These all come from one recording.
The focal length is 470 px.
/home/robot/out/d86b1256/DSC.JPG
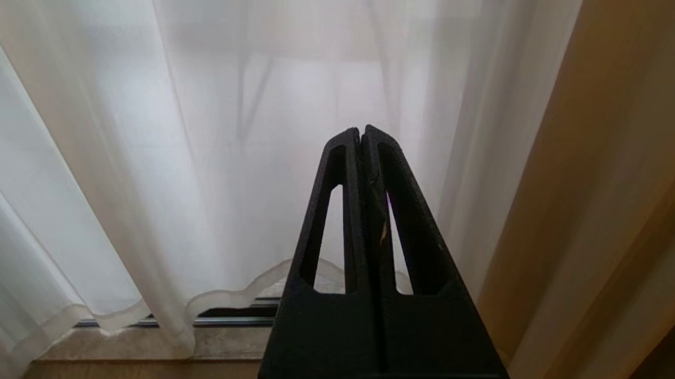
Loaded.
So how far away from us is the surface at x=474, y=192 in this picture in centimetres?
around 73.4 cm
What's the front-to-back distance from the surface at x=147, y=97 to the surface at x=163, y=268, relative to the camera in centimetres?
around 23.2 cm
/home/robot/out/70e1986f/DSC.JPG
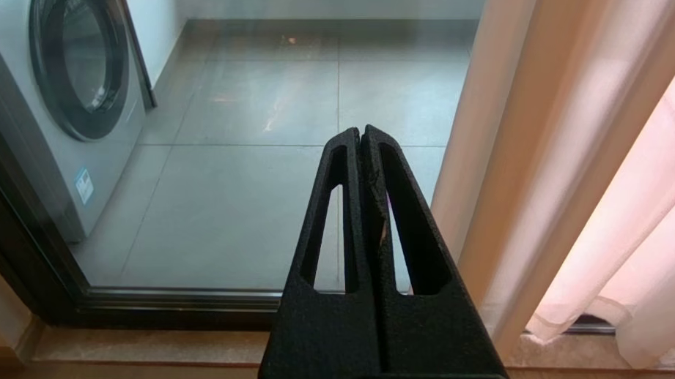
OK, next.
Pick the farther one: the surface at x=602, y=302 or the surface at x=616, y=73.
the surface at x=602, y=302
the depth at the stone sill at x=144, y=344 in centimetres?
around 109.0 cm
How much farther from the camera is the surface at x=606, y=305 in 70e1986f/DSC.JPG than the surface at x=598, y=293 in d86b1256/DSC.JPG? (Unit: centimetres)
40.2 cm
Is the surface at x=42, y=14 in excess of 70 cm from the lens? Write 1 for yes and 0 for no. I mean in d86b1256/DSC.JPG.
0
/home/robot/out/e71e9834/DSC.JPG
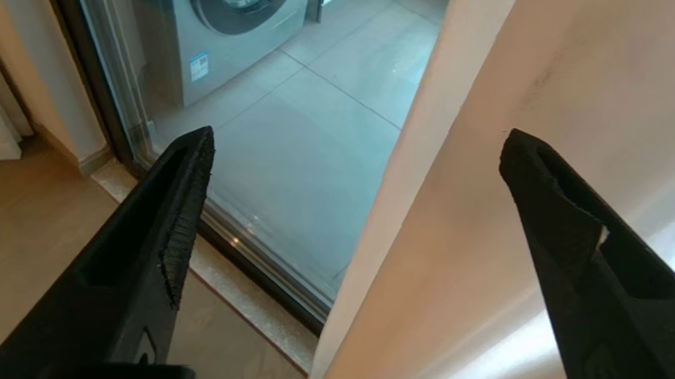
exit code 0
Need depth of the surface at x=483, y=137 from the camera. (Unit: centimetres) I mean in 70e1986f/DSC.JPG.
around 47.8 cm
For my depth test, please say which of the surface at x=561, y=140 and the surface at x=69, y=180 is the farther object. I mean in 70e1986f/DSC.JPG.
the surface at x=69, y=180
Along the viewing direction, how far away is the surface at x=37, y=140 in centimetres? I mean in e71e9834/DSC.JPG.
around 132.3 cm
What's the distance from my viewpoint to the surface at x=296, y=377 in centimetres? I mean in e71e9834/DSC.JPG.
around 108.7 cm
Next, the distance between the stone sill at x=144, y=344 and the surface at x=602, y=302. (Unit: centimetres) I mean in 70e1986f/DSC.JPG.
around 105.7 cm
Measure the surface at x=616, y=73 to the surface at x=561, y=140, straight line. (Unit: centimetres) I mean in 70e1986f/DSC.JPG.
around 8.4 cm
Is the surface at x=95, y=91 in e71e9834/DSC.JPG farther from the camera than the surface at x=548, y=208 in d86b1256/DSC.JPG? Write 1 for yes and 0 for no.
1
